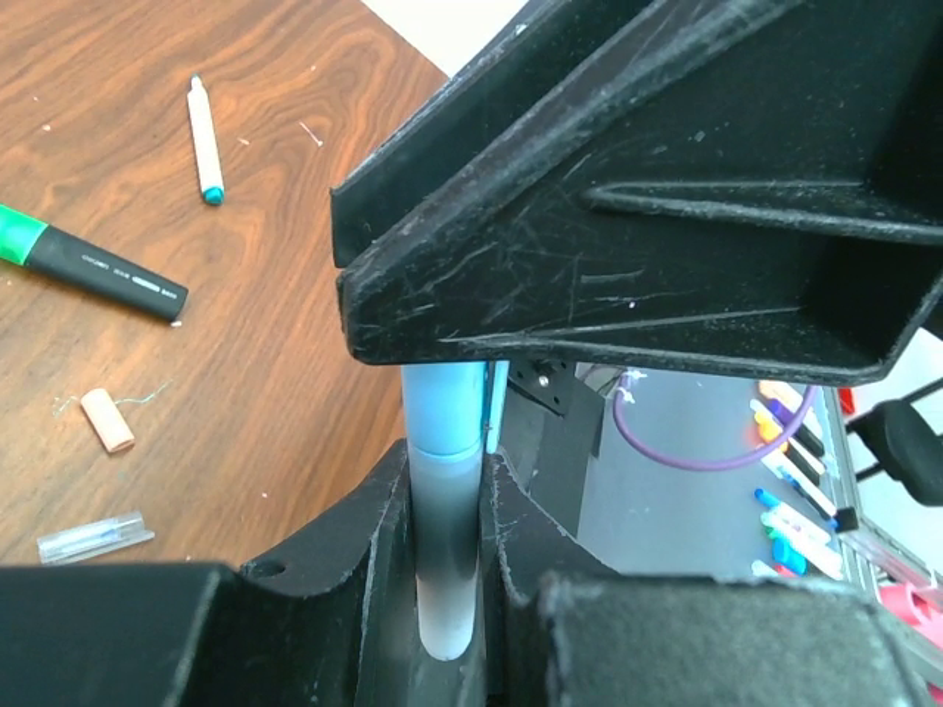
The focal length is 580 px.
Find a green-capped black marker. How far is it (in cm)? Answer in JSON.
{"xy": [34, 243], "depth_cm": 28.7}
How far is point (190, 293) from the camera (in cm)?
34.2
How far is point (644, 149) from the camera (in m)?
0.072
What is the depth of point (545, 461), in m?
0.451
